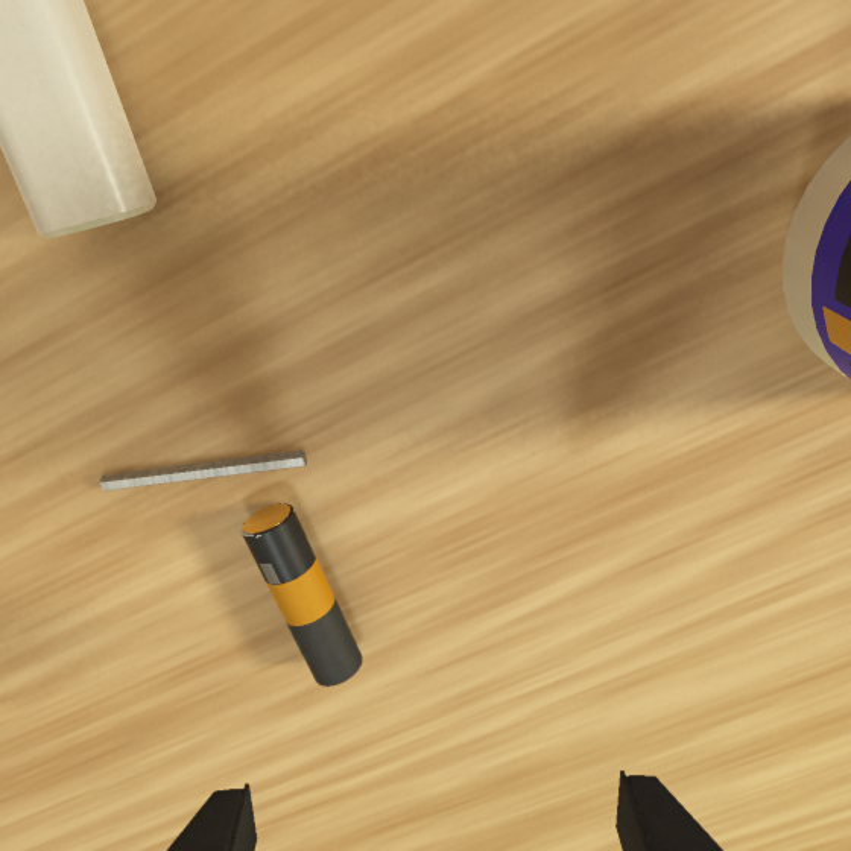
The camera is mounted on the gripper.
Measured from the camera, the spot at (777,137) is 16.5 cm away.
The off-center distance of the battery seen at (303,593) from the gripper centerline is 3.2 cm to the left.
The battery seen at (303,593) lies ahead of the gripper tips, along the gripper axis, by 6.6 cm.
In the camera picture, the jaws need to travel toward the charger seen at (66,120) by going up.
